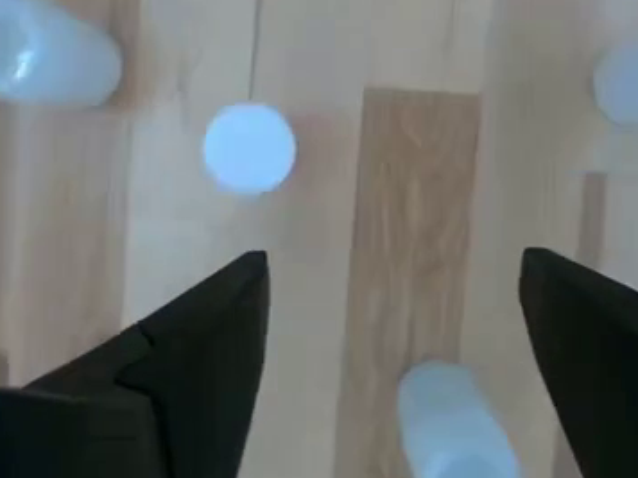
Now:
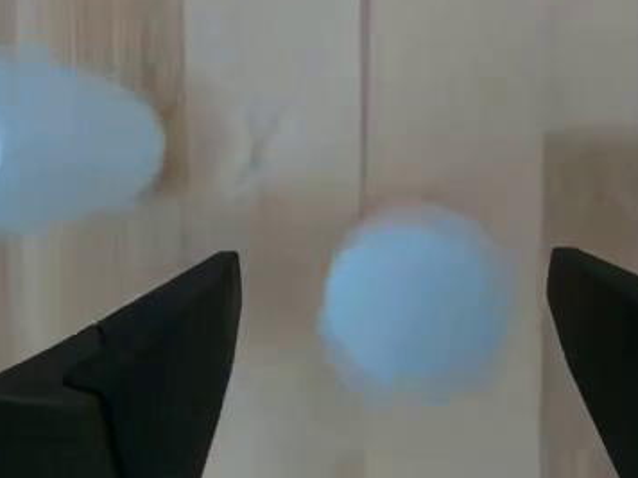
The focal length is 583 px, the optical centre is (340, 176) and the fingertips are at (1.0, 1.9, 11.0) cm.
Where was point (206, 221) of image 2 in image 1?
[146, 126]
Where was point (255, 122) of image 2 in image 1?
[183, 58]
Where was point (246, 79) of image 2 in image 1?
[179, 30]
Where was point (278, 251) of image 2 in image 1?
[192, 148]
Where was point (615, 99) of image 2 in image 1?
[409, 70]
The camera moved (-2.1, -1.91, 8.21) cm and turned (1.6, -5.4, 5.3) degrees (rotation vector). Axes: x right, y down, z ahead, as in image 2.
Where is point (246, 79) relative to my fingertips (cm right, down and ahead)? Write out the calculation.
Match in image 1: (179, 30)
Lens distortion: small
Corrected for the turn = (179, 30) rotated by (-1.6, 5.4, -5.3) degrees = (226, 63)
Parallax in x = 226 - 246 = -20 px
Pixels from centre = 226 - 340 = -114 px
Depth = (focal length * move right - pixels from centre * move ahead) / parallax = (583 * (-2.1) - (-114) * 8.21) / (-20) = (-1224.3 - (-935.94)) / (-20) = -288.36 / (-20) = 14.4 cm
Right of the camera = (x - centre x) * depth / focal length = (246 - 340) * 14.4 / 583 = -2.3 cm
Down from the camera = (y - centre y) * depth / focal length = (79 - 176) * 14.4 / 583 = -2.4 cm
Offset = (right, down, depth) - fingertips = (-2.3, -2.4, 14.4) - (1.0, 1.9, 11.0) = (-3.3, -4.3, 3.4) cm
Between the fingers? no
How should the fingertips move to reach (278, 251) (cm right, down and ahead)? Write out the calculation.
Match in image 1: (192, 148)
Lens distortion: small
Corrected for the turn = (192, 148) rotated by (-1.6, 5.4, -5.3) degrees = (248, 176)
Parallax in y = 176 - 251 = -75 px
Pixels from centre = 176 - 176 = 0 px
Depth = (focal length * move down - pixels from centre * move ahead) / parallax = (583 * (-1.91) - 0 * 8.21) / (-75) = (-1113.53 - 0) / (-75) = -1113.53 / (-75) = 14.8 cm
Right of the camera = (x - centre x) * depth / focal length = (278 - 340) * 14.8 / 583 = -1.6 cm
Down from the camera = (y - centre y) * depth / focal length = (251 - 176) * 14.8 / 583 = 1.9 cm
Offset = (right, down, depth) - fingertips = (-1.6, 1.9, 14.8) - (1.0, 1.9, 11.0) = (-2.6, 0.0, 3.8) cm
Between the fingers? no
